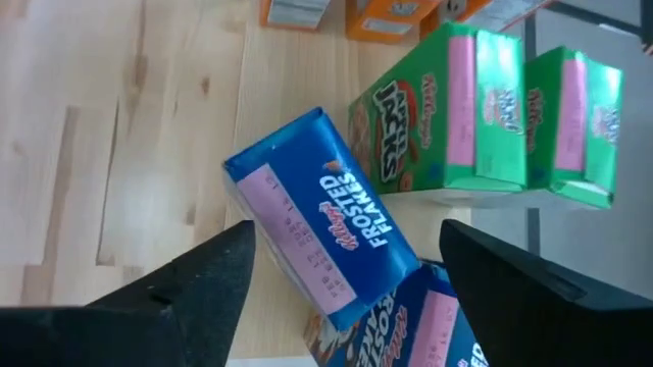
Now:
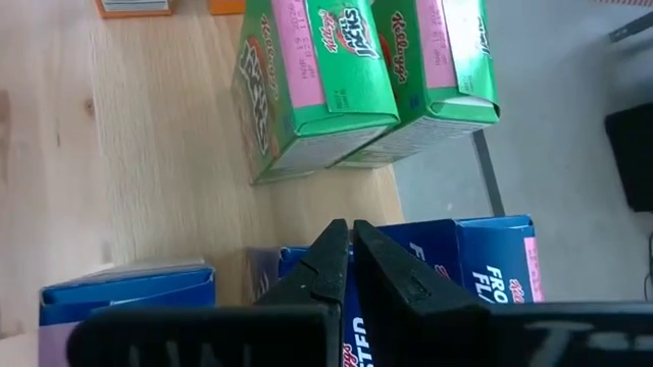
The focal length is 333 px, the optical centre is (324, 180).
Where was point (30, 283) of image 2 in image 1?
[127, 224]
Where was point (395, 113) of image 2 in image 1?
[524, 184]
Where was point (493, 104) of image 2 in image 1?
[609, 193]
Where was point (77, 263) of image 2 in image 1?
[166, 217]
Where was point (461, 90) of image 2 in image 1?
[586, 177]
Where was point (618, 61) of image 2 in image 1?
out of view
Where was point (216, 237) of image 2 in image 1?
hidden
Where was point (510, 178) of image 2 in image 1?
[555, 234]
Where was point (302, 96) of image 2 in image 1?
[457, 155]
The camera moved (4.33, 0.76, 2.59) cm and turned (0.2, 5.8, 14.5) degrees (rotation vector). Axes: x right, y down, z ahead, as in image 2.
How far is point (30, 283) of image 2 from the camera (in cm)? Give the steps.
Match in image 1: (127, 224)
Lens distortion: small
With the camera's turn undone = (127, 224) rotated by (-0.2, -5.8, -14.5) degrees = (98, 284)
Shift in x = 98 - 30 = 68 px
Pixels from centre = 98 - 324 = -226 px
Depth = (focal length * move right - pixels from centre * move ahead) / shift = (333 * 4.33 - (-226) * 2.59) / 68 = (1441.89 - (-585.34)) / 68 = 2027.23 / 68 = 29.8 cm
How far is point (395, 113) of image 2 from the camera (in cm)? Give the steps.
Match in image 1: (524, 184)
Lens distortion: small
With the camera's turn undone = (524, 184) rotated by (-0.2, -5.8, -14.5) degrees = (476, 141)
Shift in x = 476 - 395 = 81 px
Pixels from centre = 476 - 324 = 152 px
Depth = (focal length * move right - pixels from centre * move ahead) / shift = (333 * 4.33 - 152 * 2.59) / 81 = (1441.89 - 393.68) / 81 = 1048.21 / 81 = 12.9 cm
